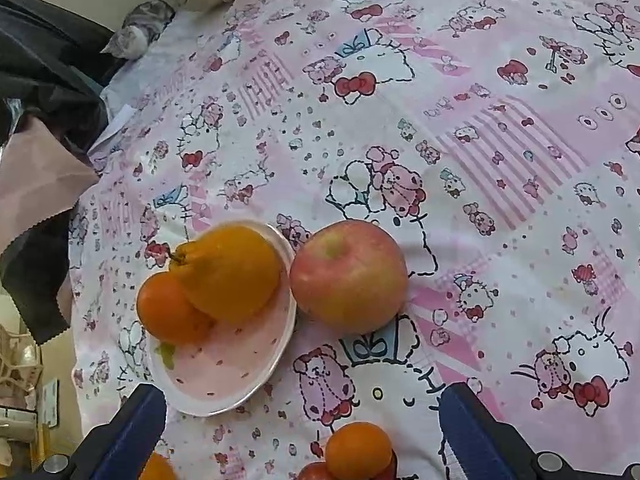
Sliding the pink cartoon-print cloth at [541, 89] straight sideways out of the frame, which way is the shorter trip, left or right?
Right.

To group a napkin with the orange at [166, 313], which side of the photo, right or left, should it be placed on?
Left.

